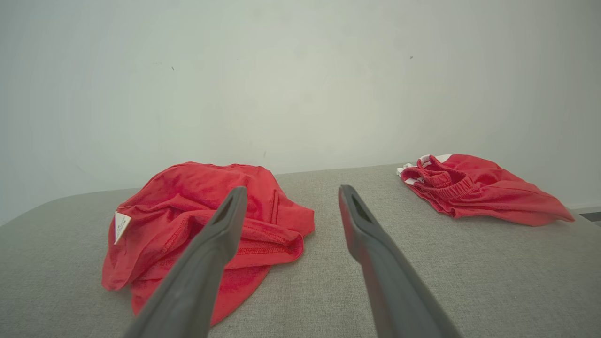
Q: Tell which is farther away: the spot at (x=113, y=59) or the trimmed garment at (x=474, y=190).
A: spot at (x=113, y=59)
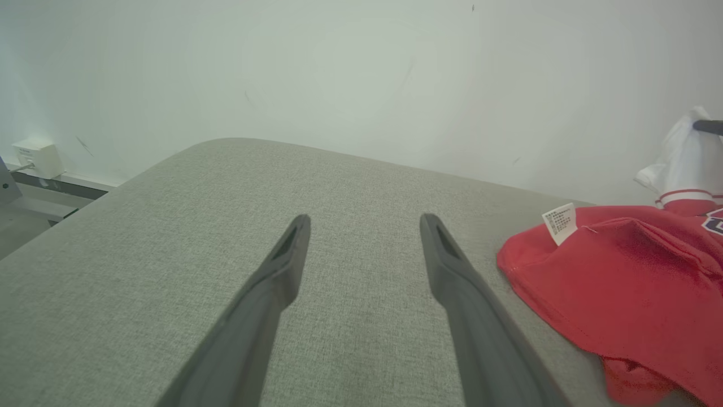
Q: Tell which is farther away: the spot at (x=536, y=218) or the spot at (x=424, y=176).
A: spot at (x=424, y=176)
